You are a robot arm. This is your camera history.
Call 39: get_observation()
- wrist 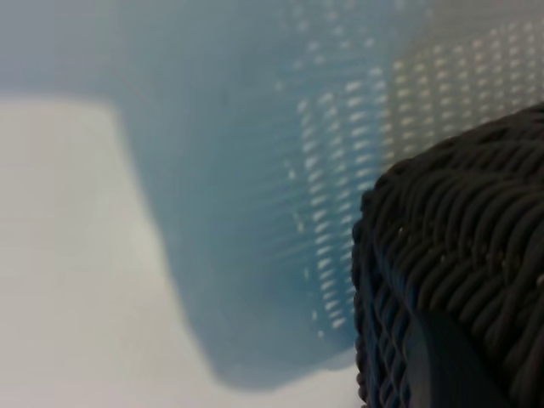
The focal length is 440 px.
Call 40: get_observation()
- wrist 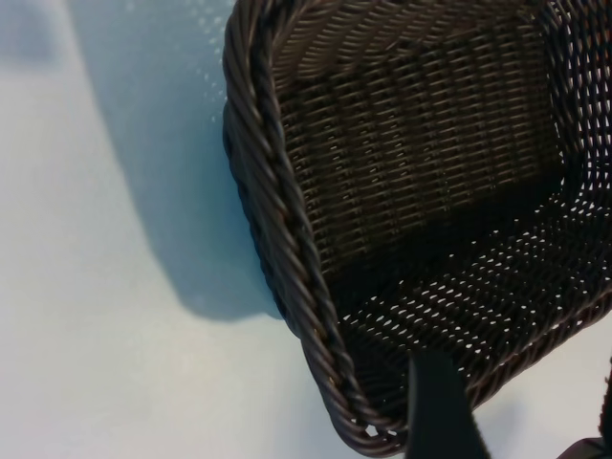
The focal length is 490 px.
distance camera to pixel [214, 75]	24.2 centimetres
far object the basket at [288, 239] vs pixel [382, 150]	pixel [382, 150]
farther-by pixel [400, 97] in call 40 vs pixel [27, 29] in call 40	8.3 centimetres
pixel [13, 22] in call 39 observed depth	11.0 centimetres
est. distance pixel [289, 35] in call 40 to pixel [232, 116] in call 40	4.7 centimetres
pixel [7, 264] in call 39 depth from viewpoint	13.2 centimetres
